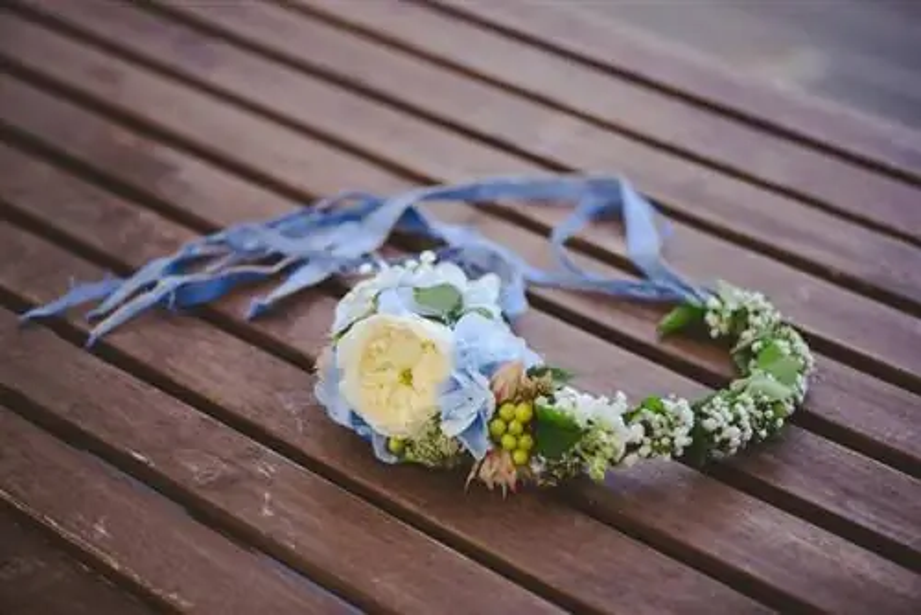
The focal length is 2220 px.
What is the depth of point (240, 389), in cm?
106.8
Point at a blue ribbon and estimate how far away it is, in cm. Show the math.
Location: (365, 236)
Edges: (23, 319), (658, 231)
Apparent size = √((658 - 23)² + (319 - 231)²) = 641 px
Actual size ≈ 33.2 cm
Distance = focal length × actual size / apparent size = 2220 × 33.2 / 641 = 115.0 cm
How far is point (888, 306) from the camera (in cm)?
112.6
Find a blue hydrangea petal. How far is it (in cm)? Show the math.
Location: (489, 343)
Edges: (455, 334), (540, 359)
Apparent size = √((540 - 455)² + (359 - 334)²) = 89 px
Actual size ≈ 4.1 cm
Distance = focal length × actual size / apparent size = 2220 × 4.1 / 89 = 102.3 cm
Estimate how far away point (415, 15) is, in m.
1.33
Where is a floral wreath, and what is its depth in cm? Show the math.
Location: (465, 337)
Edges: (34, 310), (802, 393)
Apparent size = √((802 - 34)² + (393 - 310)²) = 772 px
Actual size ≈ 35.8 cm
Distance = focal length × actual size / apparent size = 2220 × 35.8 / 772 = 102.9 cm
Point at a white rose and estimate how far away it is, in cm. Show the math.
Location: (395, 371)
Edges: (385, 435), (404, 315)
Apparent size = √((404 - 385)² + (435 - 315)²) = 121 px
Actual size ≈ 5.5 cm
Distance = focal length × actual size / apparent size = 2220 × 5.5 / 121 = 100.9 cm
